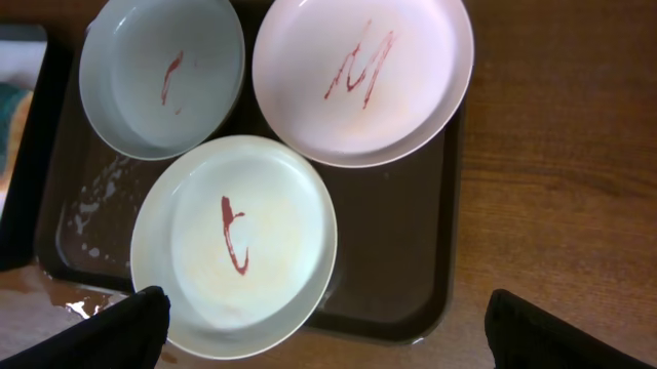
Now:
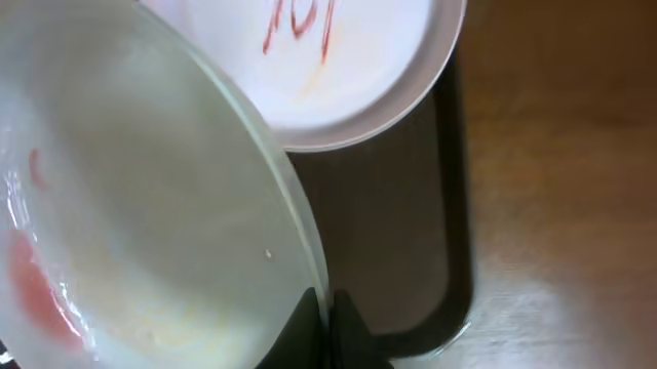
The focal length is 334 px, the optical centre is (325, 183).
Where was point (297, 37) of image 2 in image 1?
[349, 90]
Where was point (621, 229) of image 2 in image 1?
[608, 287]
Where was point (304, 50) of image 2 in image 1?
[352, 99]
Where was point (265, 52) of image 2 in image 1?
[325, 100]
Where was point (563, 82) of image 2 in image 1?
[563, 149]
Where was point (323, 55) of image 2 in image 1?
[365, 103]
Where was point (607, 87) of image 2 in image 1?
[608, 159]
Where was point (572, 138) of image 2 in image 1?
[566, 197]
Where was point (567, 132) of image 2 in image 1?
[562, 191]
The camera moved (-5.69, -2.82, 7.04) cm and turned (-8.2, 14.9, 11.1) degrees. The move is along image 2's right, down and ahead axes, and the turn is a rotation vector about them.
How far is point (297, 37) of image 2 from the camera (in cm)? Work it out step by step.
Match in image 1: (349, 90)
Lens distortion: small
Corrected for the turn = (349, 90) rotated by (8.2, -14.9, -11.1) degrees = (236, 39)
Shift in x = 236 - 297 = -61 px
Pixels from centre = 236 - 325 = -89 px
Depth = (focal length * move right - pixels from centre * move ahead) / shift = (334 * (-5.69) - (-89) * 7.04) / (-61) = (-1900.46 - (-626.56)) / (-61) = -1273.9 / (-61) = 20.9 cm
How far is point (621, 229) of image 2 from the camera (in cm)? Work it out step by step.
Match in image 1: (608, 287)
Lens distortion: small
Corrected for the turn = (608, 287) rotated by (8.2, -14.9, -11.1) degrees = (487, 186)
Shift in x = 487 - 621 = -134 px
Pixels from centre = 487 - 325 = 162 px
Depth = (focal length * move right - pixels from centre * move ahead) / shift = (334 * (-5.69) - 162 * 7.04) / (-134) = (-1900.46 - 1140.48) / (-134) = -3040.94 / (-134) = 22.7 cm
